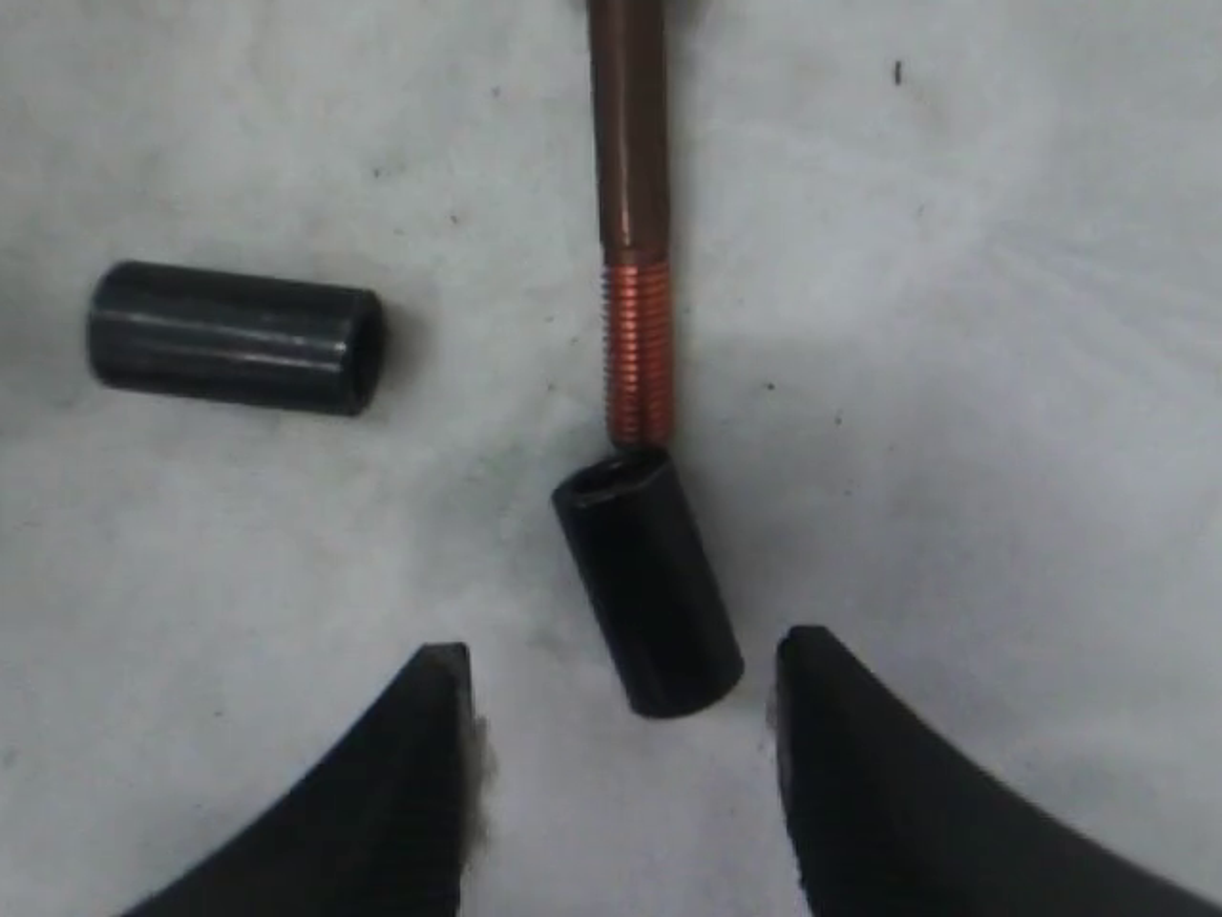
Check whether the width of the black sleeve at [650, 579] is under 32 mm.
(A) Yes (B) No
(A)
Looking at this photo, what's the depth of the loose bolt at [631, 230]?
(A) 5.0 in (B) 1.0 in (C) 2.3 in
(A)
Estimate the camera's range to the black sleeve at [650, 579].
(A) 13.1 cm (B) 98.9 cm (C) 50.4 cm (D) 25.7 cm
(A)
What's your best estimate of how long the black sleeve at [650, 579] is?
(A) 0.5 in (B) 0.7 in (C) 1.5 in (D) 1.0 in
(C)
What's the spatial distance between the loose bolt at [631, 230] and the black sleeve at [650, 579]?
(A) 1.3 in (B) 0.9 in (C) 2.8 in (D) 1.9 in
(D)
